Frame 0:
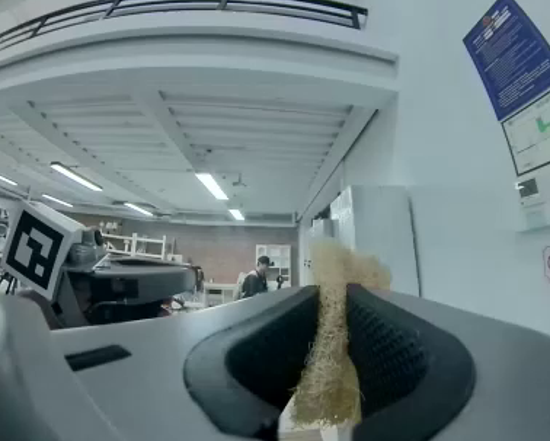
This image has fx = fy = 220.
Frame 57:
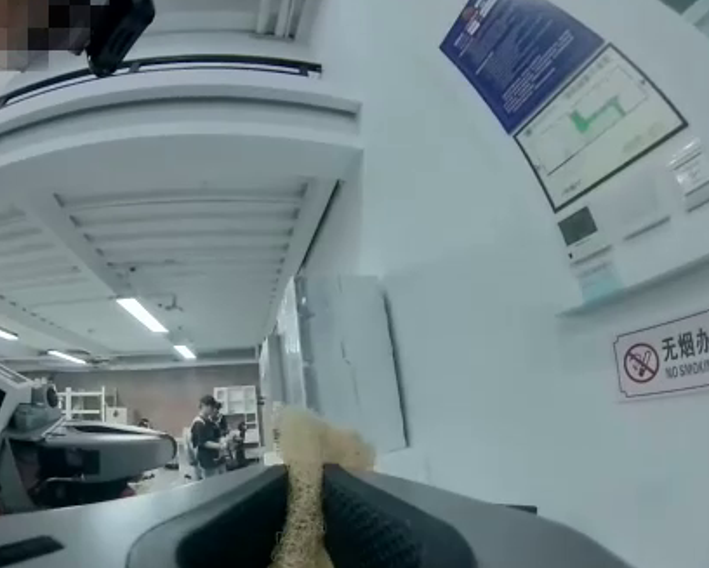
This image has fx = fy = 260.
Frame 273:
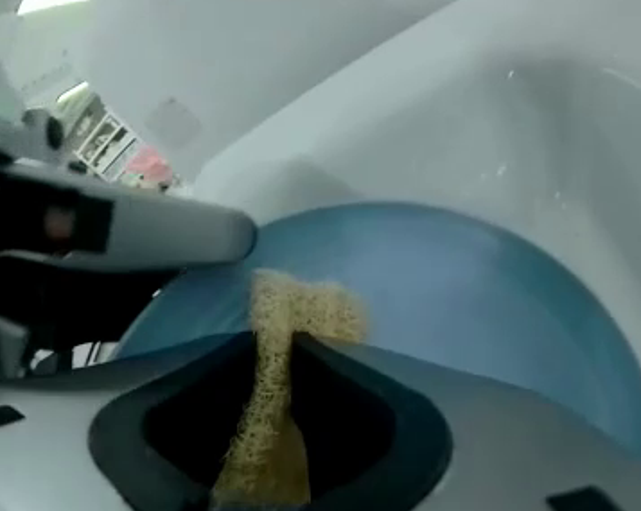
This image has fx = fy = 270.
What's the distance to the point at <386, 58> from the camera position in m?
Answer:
0.17
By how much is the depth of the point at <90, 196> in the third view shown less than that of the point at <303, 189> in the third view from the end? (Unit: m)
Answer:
4.03
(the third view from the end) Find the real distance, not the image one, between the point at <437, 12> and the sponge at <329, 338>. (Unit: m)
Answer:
1.50
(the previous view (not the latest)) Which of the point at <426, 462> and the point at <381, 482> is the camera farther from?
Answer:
point at <426, 462>
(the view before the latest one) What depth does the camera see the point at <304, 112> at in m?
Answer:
1.31
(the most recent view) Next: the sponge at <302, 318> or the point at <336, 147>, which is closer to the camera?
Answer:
sponge at <302, 318>
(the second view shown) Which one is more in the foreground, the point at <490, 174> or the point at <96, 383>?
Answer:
point at <490, 174>
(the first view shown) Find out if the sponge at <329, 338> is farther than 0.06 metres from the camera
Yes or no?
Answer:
yes
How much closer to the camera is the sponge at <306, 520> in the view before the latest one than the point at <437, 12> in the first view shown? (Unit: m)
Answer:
0.55
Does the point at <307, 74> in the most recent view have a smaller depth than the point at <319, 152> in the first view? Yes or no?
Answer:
yes
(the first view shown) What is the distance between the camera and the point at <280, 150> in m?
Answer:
2.72
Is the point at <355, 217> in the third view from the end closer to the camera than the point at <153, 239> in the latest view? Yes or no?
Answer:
no
